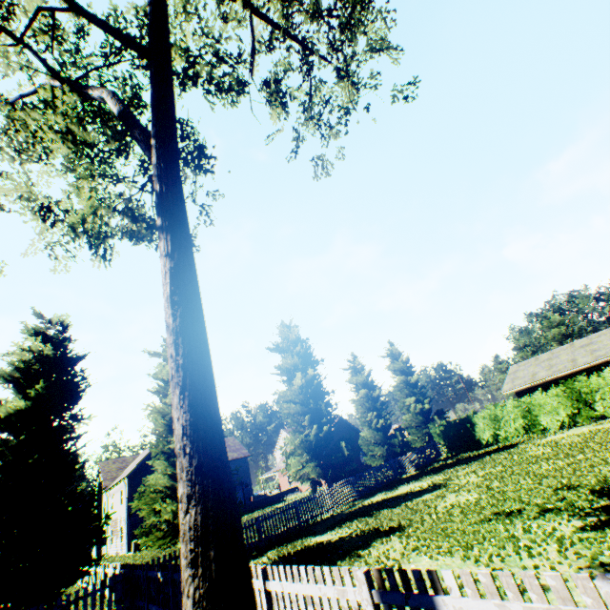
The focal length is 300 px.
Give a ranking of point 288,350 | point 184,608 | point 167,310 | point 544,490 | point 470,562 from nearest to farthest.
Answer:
point 184,608, point 167,310, point 470,562, point 544,490, point 288,350

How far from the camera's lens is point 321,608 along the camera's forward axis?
4188 millimetres

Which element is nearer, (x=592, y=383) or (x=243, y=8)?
(x=243, y=8)

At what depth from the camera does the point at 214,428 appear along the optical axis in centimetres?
397

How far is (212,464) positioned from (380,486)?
20895mm

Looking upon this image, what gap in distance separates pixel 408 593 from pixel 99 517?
14028 mm

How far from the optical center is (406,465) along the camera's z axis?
23.6 meters

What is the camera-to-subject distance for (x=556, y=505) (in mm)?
8062

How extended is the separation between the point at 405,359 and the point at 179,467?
109 ft

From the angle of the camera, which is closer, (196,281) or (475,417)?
(196,281)

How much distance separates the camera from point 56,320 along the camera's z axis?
1470cm

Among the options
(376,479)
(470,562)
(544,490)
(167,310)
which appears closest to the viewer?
(167,310)

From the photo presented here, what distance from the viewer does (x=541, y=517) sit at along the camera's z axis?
25.1 feet

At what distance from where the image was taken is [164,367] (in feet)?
63.6

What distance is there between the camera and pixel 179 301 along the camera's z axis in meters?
4.55

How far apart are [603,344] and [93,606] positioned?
34020 millimetres

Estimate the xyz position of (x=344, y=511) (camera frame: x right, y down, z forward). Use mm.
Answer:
(2186, 11406, 16859)

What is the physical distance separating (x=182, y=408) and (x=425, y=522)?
9967 mm

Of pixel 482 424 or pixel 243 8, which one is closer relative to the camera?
pixel 243 8

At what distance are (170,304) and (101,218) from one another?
595cm

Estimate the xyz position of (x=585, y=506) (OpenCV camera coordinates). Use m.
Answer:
(6.74, 4.84, 7.32)

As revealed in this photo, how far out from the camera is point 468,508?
10.2 m

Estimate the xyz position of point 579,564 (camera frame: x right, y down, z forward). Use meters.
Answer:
(4.80, 4.55, 5.34)
